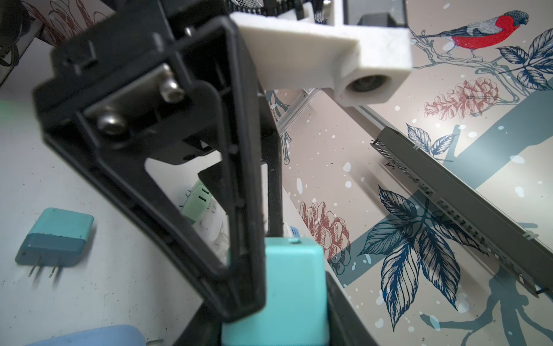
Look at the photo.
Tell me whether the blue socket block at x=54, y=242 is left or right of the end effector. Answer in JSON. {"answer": "left"}
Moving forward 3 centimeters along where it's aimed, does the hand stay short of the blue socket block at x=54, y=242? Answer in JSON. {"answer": true}
